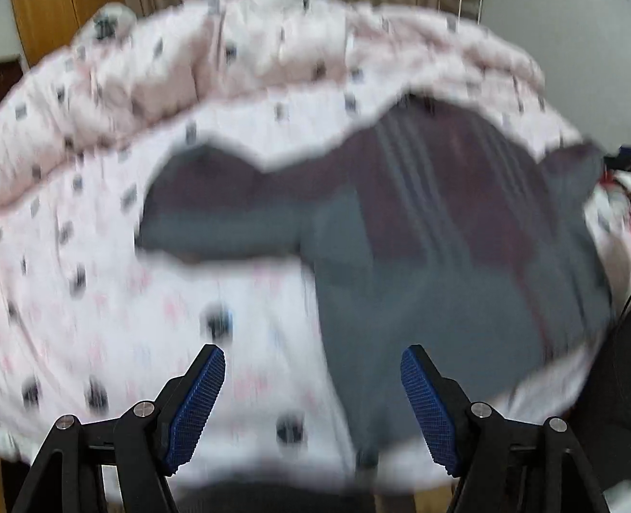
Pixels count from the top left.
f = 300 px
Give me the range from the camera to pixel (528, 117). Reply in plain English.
About 514 mm from the camera.
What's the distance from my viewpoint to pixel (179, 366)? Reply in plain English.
About 206 mm from the camera.
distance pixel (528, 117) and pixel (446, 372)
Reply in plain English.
The distance is about 664 mm.
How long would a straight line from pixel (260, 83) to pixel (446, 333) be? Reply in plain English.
Around 471 mm.
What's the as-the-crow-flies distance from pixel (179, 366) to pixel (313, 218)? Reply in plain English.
I'd say 181 mm.
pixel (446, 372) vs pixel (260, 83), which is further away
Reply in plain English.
Pixel (260, 83) is deeper.
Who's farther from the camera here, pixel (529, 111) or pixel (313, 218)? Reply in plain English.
Pixel (529, 111) sits farther back.
